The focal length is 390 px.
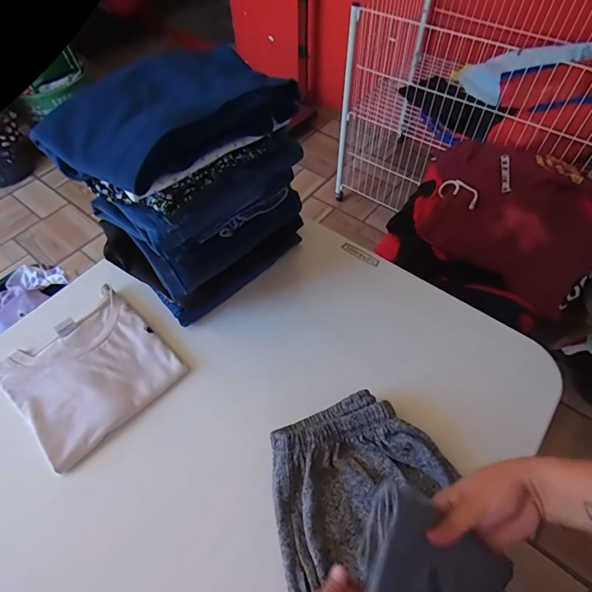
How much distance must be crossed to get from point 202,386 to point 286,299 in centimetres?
24.6

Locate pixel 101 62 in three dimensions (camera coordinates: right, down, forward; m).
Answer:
(-1.066, -1.278, 2.125)

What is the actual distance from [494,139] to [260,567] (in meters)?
1.308

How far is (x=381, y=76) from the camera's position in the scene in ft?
4.448

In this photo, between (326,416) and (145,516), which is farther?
(145,516)

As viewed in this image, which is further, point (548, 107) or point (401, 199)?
point (401, 199)

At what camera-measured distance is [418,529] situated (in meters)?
0.347

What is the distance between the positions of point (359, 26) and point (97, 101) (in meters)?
1.061

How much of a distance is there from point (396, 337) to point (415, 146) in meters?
0.945

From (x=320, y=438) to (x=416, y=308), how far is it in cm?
31.7

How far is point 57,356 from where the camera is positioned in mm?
585

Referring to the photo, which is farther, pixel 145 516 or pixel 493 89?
pixel 493 89

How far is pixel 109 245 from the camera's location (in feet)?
1.920

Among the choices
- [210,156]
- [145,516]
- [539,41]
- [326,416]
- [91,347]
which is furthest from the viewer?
[539,41]

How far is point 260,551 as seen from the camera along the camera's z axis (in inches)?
28.05

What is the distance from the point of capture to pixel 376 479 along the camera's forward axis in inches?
19.30

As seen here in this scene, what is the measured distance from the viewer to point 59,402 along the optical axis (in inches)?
21.48

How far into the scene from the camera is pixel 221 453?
0.779 meters

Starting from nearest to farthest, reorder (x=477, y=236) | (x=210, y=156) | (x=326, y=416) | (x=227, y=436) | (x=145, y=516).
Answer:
1. (x=210, y=156)
2. (x=326, y=416)
3. (x=145, y=516)
4. (x=227, y=436)
5. (x=477, y=236)

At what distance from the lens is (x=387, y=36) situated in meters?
1.201

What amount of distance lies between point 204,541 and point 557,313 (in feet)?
3.308

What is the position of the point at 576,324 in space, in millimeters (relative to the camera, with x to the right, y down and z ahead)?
(805, 83, 1112)

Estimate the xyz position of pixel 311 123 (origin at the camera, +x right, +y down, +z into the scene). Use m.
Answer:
(0.088, -0.986, 2.215)
